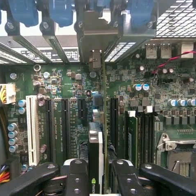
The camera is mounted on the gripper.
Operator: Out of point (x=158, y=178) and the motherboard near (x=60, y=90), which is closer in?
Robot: point (x=158, y=178)
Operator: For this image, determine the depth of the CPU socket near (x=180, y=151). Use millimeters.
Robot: 217
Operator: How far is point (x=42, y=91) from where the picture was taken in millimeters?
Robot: 198
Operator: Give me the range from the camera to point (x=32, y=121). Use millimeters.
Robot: 189
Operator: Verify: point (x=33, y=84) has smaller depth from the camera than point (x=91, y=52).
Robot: No
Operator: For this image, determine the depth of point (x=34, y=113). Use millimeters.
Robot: 190
